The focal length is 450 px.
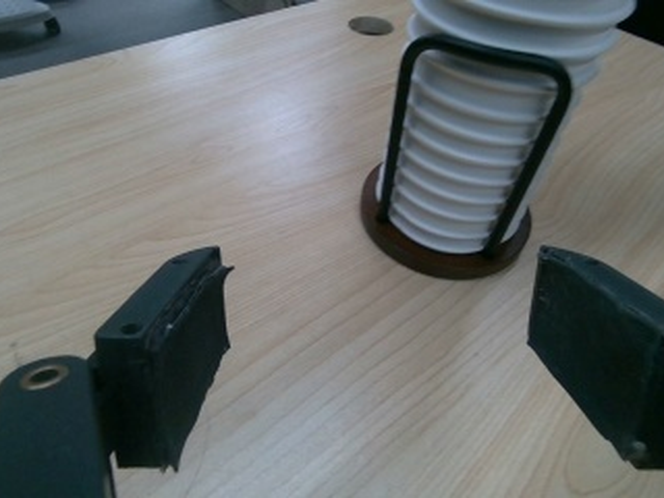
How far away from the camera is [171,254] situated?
0.848ft

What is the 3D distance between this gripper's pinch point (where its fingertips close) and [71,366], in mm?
68

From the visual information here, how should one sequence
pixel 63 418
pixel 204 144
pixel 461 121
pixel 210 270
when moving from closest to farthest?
pixel 63 418 → pixel 210 270 → pixel 461 121 → pixel 204 144

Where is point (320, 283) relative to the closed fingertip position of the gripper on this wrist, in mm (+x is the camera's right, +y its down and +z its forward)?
(-16, 12, 138)

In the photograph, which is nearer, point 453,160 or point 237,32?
point 453,160

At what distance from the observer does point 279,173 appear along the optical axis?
31.2 centimetres

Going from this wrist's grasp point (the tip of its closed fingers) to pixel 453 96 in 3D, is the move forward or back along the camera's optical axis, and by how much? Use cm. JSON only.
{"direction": "forward", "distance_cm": 8.2}

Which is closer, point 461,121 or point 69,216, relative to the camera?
point 461,121

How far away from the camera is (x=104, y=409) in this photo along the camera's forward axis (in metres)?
0.07

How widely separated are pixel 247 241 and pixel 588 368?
0.21 m

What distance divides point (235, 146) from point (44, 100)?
0.17 m

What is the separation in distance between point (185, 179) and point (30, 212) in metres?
0.10

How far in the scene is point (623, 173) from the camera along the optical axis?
336 millimetres

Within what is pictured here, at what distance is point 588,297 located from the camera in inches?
3.24

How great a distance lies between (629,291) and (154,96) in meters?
0.37

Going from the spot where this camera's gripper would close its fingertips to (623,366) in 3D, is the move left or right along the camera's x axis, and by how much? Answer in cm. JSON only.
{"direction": "right", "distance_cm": 3.9}

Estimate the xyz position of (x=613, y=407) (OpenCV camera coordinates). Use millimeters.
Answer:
(48, 27, 76)

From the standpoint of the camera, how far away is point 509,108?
0.623 feet

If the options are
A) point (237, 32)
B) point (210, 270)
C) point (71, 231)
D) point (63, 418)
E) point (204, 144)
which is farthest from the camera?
point (237, 32)

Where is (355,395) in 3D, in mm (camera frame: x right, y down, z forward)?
(11, 68, 210)

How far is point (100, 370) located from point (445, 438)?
6.72 inches

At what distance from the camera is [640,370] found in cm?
7.0

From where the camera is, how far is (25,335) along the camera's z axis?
220 mm

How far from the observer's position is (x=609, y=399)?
0.08 metres

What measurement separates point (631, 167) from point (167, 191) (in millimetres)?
341

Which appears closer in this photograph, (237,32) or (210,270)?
(210,270)

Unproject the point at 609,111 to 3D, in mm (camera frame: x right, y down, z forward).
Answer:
(244, -122, 395)
